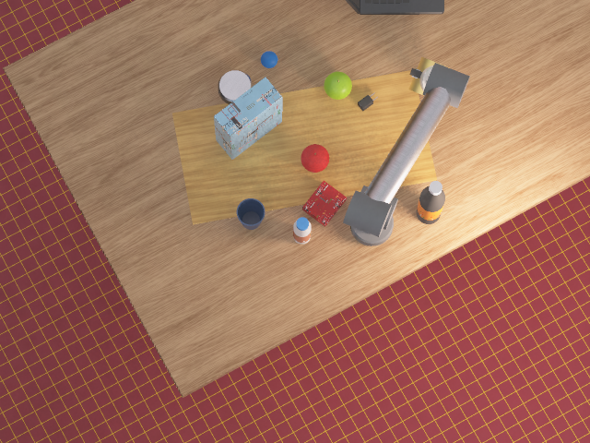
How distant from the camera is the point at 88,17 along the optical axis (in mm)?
5667

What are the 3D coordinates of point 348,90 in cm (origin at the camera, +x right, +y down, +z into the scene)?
(13.2, -32.0, 482.6)

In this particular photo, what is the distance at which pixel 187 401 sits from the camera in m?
5.389

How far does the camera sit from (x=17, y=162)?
18.227 ft

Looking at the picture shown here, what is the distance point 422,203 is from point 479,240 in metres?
0.886

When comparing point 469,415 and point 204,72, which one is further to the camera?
point 469,415

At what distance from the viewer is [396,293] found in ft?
17.953

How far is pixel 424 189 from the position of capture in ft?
15.284

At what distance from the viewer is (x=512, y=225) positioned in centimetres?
552.4

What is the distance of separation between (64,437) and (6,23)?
1.213m

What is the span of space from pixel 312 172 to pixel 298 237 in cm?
17.7

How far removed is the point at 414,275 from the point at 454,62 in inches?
31.73

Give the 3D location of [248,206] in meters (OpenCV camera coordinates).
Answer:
(-0.113, -0.037, 4.757)

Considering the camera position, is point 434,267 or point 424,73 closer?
point 424,73

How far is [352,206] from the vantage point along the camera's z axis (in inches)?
172.40

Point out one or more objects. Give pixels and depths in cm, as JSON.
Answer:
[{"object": "box", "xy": [324, 203], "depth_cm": 477.3}, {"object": "bottle", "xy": [430, 203], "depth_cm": 463.7}]

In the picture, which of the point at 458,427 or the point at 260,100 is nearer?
the point at 260,100

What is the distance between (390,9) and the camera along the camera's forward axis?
4917 mm
